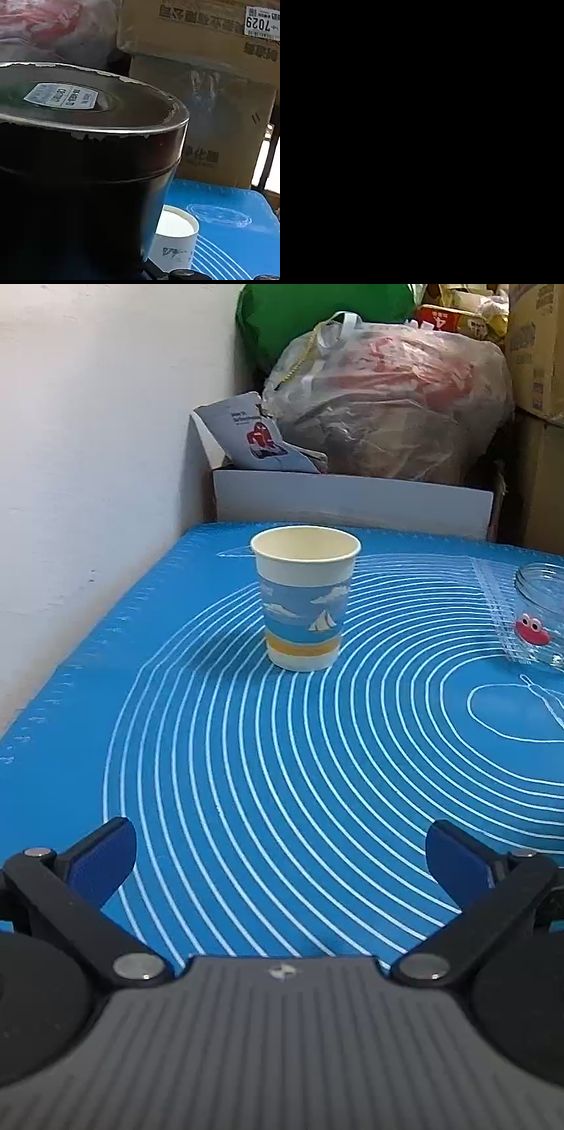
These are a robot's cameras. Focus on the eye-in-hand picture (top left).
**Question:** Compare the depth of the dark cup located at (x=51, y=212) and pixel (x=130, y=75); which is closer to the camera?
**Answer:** The dark cup located at (x=51, y=212)

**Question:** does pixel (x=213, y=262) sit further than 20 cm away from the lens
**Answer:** Yes

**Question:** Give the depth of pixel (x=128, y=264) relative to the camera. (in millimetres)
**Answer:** 93 mm

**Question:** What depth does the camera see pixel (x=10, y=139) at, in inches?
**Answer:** 2.8 in

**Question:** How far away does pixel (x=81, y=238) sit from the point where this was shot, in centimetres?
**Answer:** 8.0 cm

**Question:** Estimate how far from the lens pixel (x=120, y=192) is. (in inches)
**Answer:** 3.1 in

